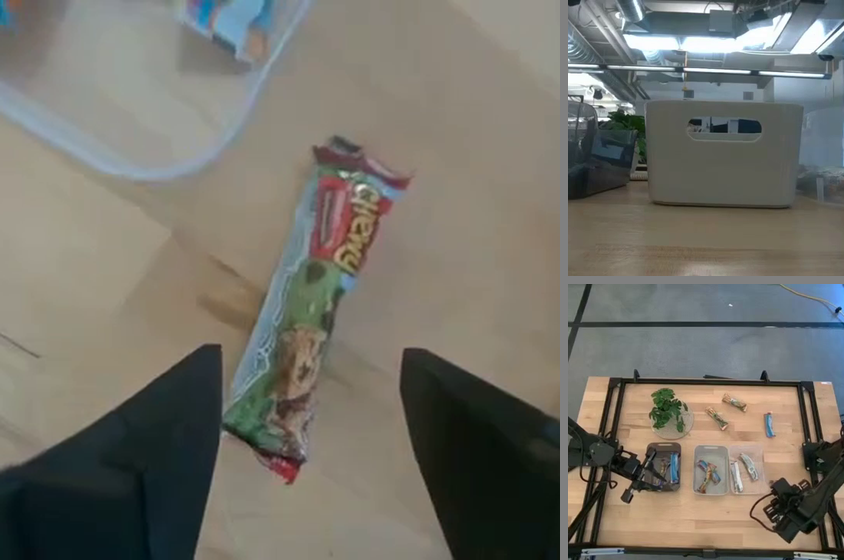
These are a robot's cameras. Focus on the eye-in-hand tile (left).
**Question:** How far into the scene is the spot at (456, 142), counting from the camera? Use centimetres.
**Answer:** Around 19.8 centimetres

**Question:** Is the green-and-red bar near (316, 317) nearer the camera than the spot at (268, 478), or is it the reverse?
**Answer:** The green-and-red bar near (316, 317)

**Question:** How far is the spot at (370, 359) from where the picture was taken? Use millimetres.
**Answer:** Around 198 millimetres

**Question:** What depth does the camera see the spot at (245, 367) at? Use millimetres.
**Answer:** Around 185 millimetres

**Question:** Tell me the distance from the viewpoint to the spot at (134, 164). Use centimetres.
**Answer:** Around 18.0 centimetres

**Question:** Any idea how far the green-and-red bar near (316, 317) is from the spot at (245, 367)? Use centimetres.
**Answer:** Around 3.5 centimetres

